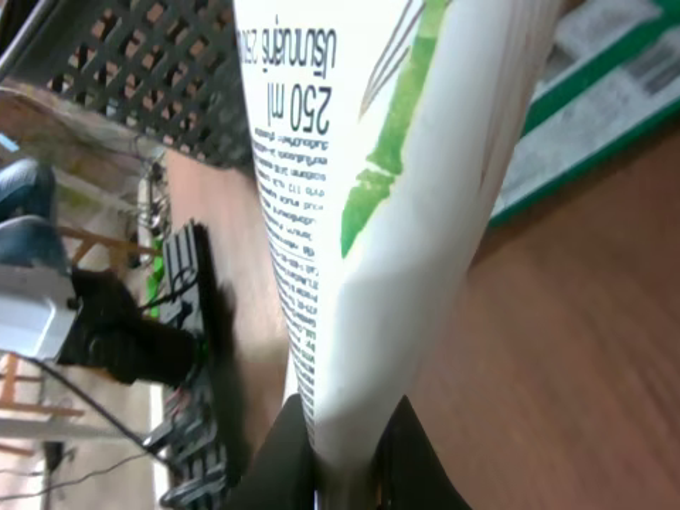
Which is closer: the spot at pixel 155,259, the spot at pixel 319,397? the spot at pixel 319,397
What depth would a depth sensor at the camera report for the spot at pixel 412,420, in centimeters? 8.1 cm
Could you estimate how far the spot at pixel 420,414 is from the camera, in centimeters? 34.8 cm
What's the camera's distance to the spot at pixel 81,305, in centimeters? 38.2 cm
